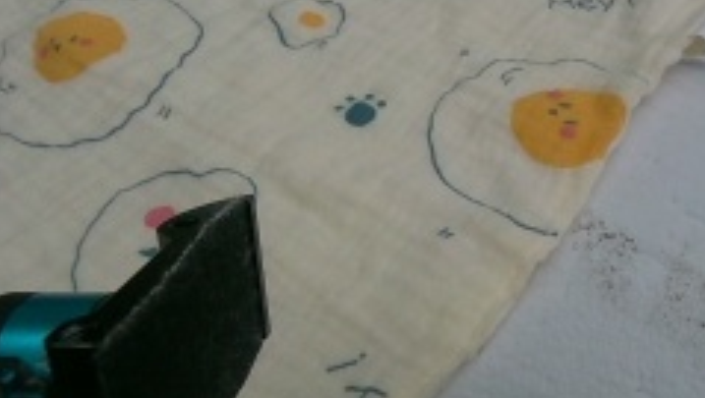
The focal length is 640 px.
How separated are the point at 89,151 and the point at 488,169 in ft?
0.408

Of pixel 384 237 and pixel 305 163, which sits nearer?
pixel 384 237

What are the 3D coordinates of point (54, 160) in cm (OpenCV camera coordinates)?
(-9.0, -1.2, 21.5)

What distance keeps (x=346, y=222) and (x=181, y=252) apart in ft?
0.330

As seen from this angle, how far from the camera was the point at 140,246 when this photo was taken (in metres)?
0.188

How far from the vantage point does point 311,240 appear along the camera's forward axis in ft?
0.590

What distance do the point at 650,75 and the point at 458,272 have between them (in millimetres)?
101

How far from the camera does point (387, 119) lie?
0.675 ft

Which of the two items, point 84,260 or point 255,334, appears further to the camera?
point 84,260

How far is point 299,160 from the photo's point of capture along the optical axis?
0.656 ft

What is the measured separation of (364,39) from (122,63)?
3.39 inches

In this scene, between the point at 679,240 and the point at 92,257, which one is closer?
the point at 679,240

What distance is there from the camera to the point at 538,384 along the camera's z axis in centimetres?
14.2

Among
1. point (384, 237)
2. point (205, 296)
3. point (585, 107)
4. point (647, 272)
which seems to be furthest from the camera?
point (585, 107)

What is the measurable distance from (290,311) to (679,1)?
181mm

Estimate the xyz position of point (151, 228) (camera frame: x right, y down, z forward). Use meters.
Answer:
(-0.055, 0.008, 0.191)

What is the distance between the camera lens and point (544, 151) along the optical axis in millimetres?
187

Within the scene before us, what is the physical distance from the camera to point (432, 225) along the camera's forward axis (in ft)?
0.578

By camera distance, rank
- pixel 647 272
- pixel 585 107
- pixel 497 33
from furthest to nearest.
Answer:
pixel 497 33 > pixel 585 107 > pixel 647 272

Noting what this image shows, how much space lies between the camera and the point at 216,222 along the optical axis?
0.092 metres

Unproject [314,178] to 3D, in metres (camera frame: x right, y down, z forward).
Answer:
(-0.010, -0.006, 0.194)

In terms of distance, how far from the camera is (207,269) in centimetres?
8.8
